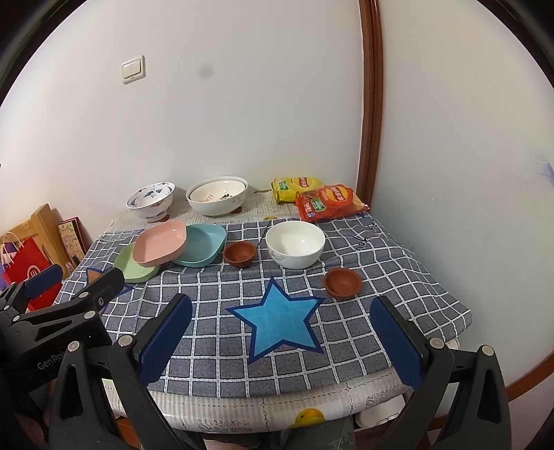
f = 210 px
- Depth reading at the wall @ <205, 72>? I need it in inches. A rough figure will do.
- Approximately 20in
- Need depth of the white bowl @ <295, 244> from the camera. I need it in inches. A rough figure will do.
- Approximately 19in
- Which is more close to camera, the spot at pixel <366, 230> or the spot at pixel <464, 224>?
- The spot at pixel <464, 224>
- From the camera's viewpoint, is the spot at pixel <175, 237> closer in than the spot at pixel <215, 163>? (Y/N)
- Y
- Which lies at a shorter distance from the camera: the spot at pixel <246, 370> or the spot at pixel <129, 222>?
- The spot at pixel <246, 370>
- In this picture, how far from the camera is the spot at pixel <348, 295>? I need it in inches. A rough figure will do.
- Approximately 14in
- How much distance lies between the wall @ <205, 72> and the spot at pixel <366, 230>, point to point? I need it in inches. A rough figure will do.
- Approximately 27in
